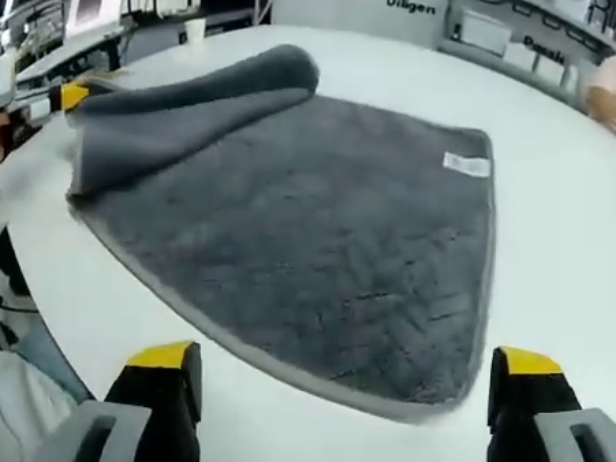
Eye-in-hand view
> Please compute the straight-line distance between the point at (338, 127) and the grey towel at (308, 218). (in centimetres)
Around 15.3 centimetres, point to point.
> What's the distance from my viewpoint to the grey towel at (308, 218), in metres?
About 0.218 metres.
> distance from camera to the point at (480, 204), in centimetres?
Somewhere near 23.2 centimetres.
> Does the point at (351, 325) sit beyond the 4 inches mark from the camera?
Yep.
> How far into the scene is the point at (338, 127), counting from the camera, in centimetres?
It's 32.0 centimetres away.
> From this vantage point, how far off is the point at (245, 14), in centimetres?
Estimated at 236.4 centimetres.
